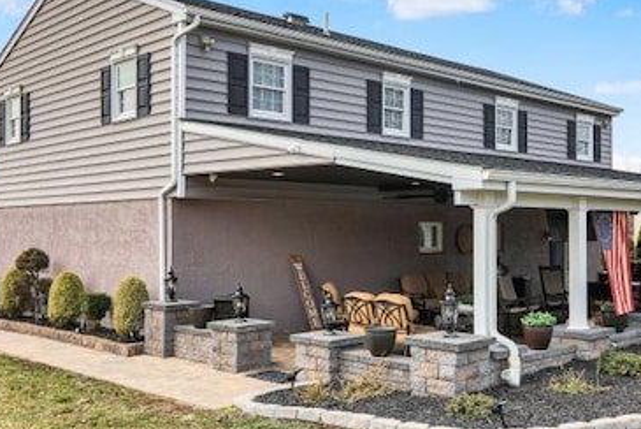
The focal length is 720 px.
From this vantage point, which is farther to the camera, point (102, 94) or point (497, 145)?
point (497, 145)

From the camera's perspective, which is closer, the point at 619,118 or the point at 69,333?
the point at 69,333

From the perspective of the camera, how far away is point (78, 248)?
45.4 ft

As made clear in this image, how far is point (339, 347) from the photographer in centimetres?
827

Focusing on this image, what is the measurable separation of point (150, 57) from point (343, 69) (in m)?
3.33

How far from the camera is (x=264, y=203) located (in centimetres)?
1222

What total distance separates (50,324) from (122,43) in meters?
5.07

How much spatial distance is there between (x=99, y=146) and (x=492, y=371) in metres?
8.46

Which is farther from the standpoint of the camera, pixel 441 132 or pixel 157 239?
pixel 441 132

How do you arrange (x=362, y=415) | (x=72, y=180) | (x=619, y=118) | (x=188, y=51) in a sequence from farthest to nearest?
(x=619, y=118), (x=72, y=180), (x=188, y=51), (x=362, y=415)

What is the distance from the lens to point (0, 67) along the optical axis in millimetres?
16422

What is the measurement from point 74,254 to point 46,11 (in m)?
4.85

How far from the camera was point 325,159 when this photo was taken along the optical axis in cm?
868

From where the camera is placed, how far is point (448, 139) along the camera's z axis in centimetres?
1517

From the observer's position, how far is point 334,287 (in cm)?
1272

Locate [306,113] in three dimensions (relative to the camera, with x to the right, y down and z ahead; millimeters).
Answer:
(-217, -1723, 12482)

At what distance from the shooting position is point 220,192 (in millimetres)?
11624

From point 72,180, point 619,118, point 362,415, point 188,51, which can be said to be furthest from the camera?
point 619,118

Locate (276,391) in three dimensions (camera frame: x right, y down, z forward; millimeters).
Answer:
(-456, 1885, 7753)

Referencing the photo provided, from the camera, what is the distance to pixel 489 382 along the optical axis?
7552 millimetres

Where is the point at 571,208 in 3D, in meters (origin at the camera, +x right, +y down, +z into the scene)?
(3.21, -0.08, 8.94)

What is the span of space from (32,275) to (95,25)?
189 inches

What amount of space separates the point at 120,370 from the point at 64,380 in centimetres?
79
